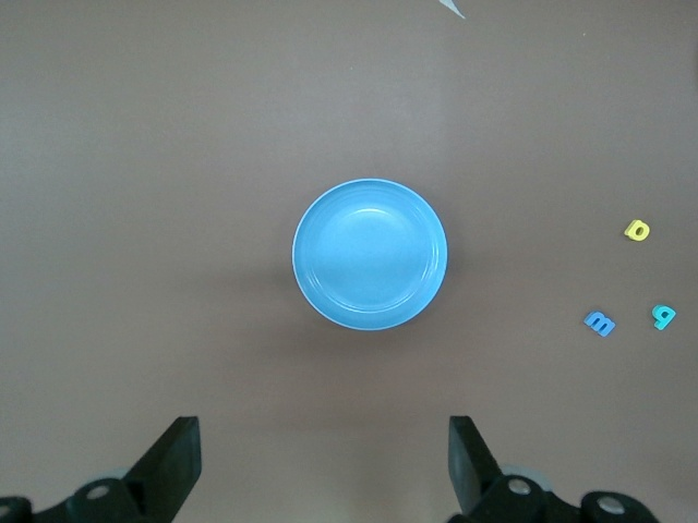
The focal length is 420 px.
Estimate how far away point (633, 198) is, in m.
0.547
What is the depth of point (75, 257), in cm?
56.0
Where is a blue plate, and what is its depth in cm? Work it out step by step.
Pixel: (369, 255)
Edges: (291, 254), (447, 254)
Size in the image = 447 − 291 = 156 px
Real size ≈ 19.8 cm
Distance from the camera = focal length × real size ÷ size in the image = 420 × 19.8 ÷ 156 = 53.3 cm
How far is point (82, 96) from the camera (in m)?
0.520
